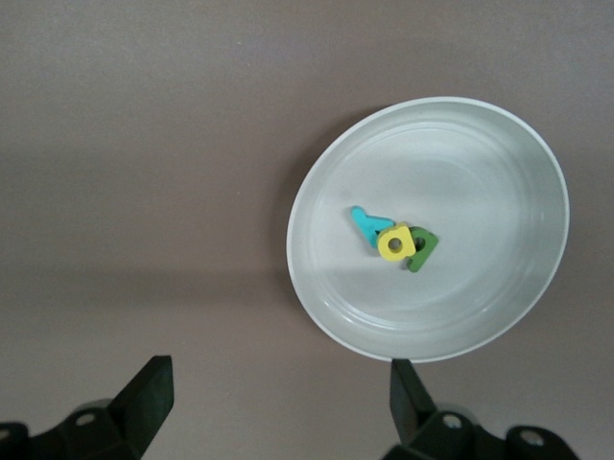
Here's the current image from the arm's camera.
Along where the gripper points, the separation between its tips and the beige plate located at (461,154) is 10.4 centimeters.
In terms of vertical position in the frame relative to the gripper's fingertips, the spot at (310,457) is further down.
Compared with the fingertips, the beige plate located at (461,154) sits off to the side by 11.8 centimeters to the right.
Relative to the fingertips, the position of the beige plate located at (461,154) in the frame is higher.
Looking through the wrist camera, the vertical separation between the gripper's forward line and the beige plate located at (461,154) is 10.2 centimeters up.
